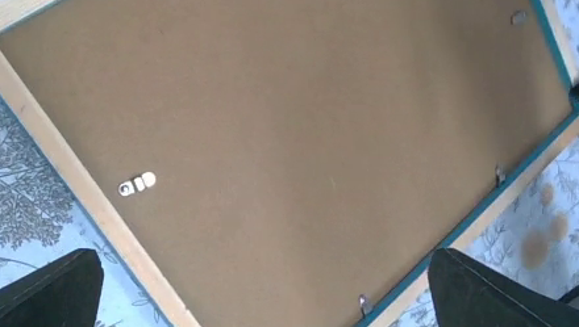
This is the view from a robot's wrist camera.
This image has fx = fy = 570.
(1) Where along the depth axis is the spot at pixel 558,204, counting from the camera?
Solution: about 568 mm
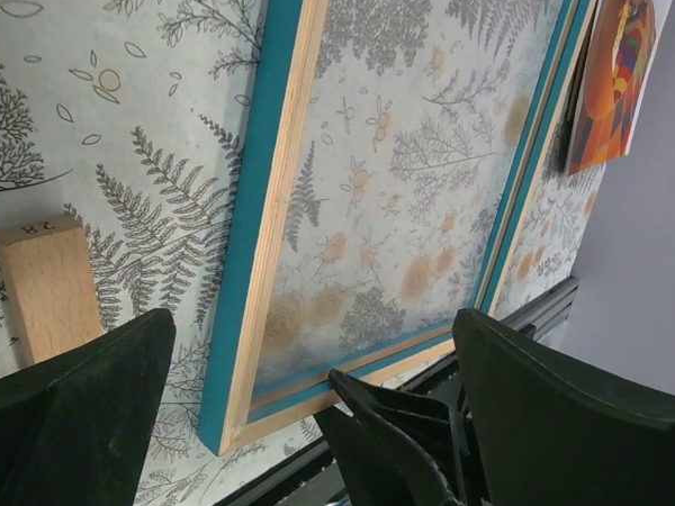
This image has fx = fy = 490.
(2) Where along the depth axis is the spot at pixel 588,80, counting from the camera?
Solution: about 519 mm
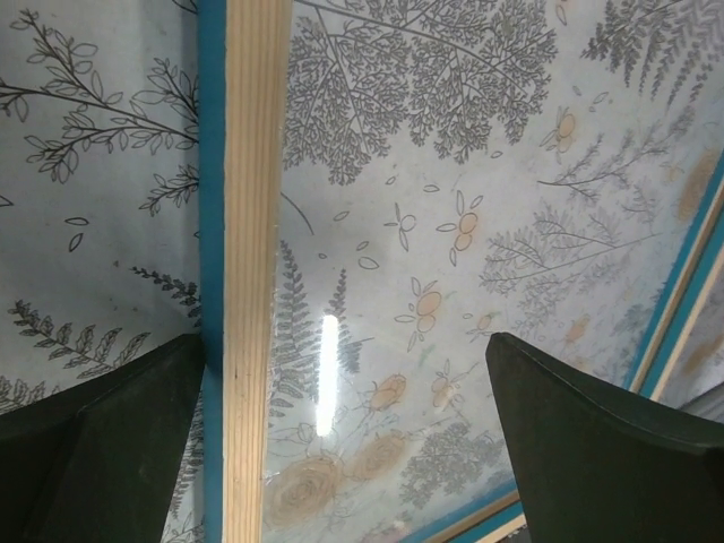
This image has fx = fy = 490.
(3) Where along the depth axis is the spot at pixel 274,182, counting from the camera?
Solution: about 133 mm
